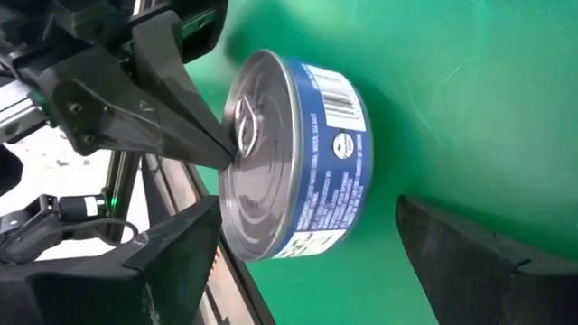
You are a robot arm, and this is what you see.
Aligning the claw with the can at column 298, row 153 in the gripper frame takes 0.01 meters left and 0.02 meters up.
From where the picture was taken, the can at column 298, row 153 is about 0.10 meters away.
